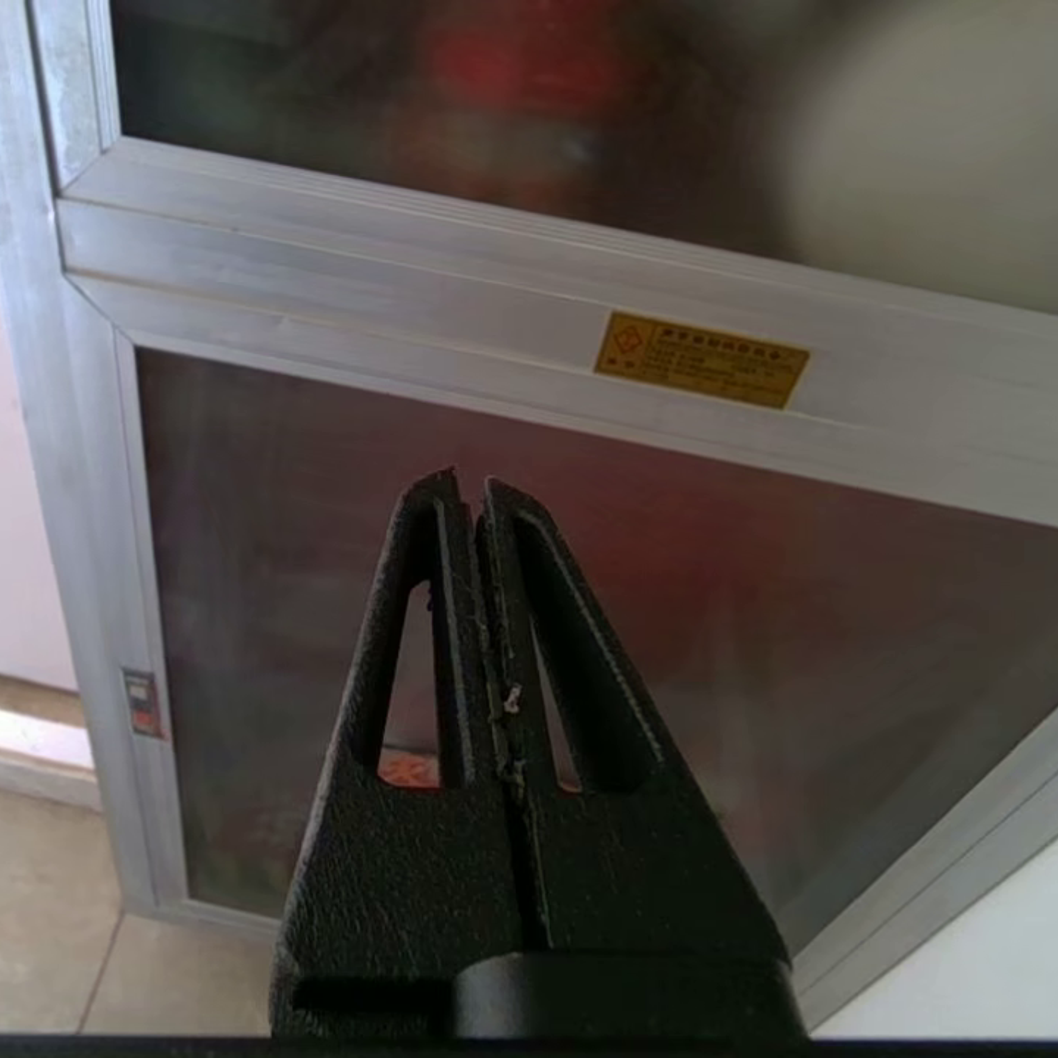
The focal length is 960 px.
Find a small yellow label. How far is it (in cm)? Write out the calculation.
Position in the image: (700, 360)
Edge pixels: (601, 340), (801, 381)
Size in the image = √((801 - 601)² + (381 - 340)²) = 204 px
True size ≈ 8.6 cm
Distance from the camera = focal length · true size / size in the image = 960 · 8.6 / 204 = 40.5 cm
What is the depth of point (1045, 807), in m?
0.549
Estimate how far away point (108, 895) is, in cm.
112.6
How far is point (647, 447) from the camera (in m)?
0.447
